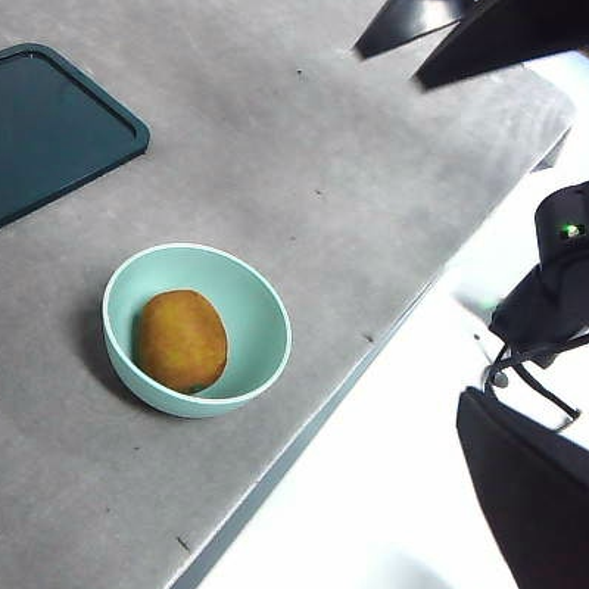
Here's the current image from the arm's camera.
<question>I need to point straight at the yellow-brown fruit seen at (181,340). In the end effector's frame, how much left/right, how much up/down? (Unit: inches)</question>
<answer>To center the yellow-brown fruit seen at (181,340) on the tool axis, the gripper moves 0.8 inches to the left and 5.0 inches down.</answer>
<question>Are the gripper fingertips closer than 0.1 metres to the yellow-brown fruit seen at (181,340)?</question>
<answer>No.</answer>
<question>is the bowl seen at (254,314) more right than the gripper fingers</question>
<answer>Yes.</answer>
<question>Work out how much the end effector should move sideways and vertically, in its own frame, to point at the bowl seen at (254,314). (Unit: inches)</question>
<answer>In the end effector's frame, pointing the fingers straight at the bowl seen at (254,314) calls for a shift of 1.1 inches to the right and 5.1 inches down.</answer>
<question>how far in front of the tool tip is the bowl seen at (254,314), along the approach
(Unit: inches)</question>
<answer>Measured along the approach axis, the fingertips are short of the bowl seen at (254,314) by 11.9 inches.</answer>
